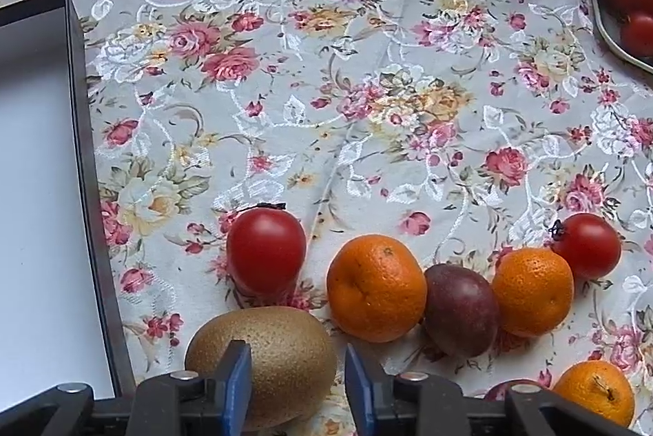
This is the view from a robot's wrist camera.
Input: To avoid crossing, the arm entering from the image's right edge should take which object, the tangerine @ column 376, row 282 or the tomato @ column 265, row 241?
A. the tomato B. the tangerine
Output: B
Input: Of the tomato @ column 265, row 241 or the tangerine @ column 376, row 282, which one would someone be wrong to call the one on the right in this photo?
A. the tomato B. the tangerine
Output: A
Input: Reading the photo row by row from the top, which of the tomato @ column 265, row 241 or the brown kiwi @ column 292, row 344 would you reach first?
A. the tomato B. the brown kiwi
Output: A
